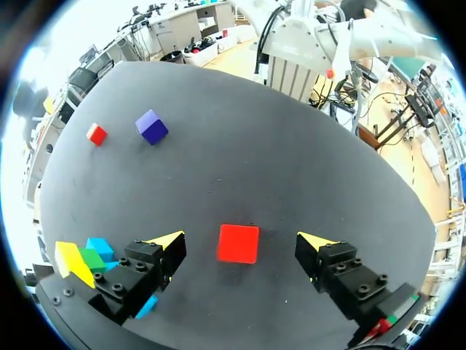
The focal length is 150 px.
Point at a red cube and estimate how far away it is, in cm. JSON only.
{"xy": [239, 243], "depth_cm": 11.3}
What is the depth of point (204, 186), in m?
0.160
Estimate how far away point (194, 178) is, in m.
0.164
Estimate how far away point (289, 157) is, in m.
0.166
